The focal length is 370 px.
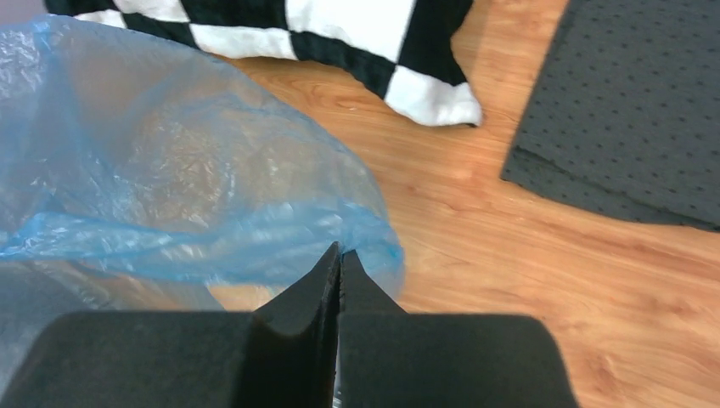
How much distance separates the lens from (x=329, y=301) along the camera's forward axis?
0.300ft

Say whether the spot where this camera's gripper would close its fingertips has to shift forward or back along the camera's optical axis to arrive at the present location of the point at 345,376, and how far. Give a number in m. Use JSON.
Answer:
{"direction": "back", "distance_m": 0.118}

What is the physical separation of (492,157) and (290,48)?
0.291 m

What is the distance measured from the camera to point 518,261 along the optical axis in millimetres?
430

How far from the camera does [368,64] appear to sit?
0.423 meters

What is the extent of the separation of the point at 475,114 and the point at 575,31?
0.152 meters

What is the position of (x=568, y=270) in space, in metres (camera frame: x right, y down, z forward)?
(0.243, 0.079, 0.416)

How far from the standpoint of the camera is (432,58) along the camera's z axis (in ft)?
1.322

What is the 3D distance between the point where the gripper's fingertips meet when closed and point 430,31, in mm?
328

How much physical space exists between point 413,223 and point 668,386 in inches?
12.27

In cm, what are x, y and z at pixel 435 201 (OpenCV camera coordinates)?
(10.1, 0.0, 46.6)

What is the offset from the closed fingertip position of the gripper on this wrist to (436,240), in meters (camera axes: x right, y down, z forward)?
(0.106, 0.029, 0.307)

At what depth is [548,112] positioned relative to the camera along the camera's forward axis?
43.2 cm

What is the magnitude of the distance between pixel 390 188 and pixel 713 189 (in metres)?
0.342

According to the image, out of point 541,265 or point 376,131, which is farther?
point 376,131

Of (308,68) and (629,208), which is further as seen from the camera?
(308,68)

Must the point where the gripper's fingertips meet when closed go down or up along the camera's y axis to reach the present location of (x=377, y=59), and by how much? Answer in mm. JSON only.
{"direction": "up", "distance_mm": 181}

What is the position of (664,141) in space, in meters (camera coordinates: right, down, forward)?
(0.336, -0.066, 0.395)

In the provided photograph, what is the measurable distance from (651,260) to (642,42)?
24.7 cm

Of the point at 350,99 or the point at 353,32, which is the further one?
the point at 350,99

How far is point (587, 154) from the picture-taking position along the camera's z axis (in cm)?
41.5

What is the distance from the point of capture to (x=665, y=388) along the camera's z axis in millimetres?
373

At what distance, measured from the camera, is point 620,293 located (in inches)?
15.73

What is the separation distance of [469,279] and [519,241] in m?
0.074

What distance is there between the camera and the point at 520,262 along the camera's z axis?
42.9 cm
